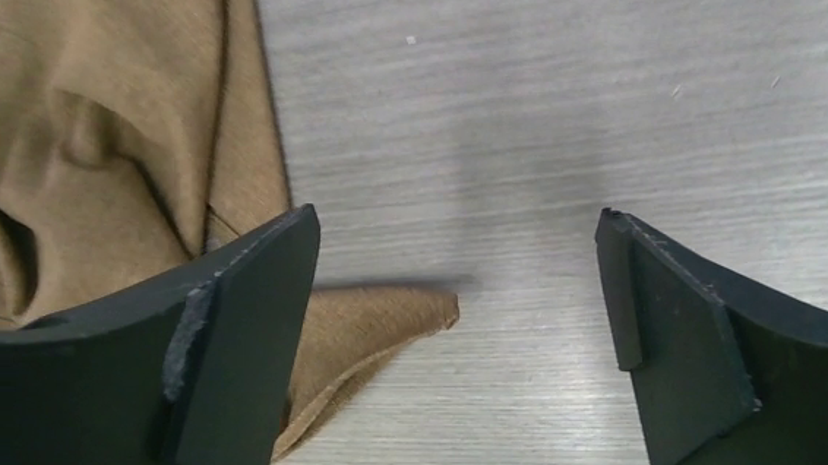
| sideways offset of the tan-brown cloth napkin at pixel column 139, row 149 from fingertips | Left by 6.7 inches. |
| tool tip to the tan-brown cloth napkin along axis | 4.4 inches. |
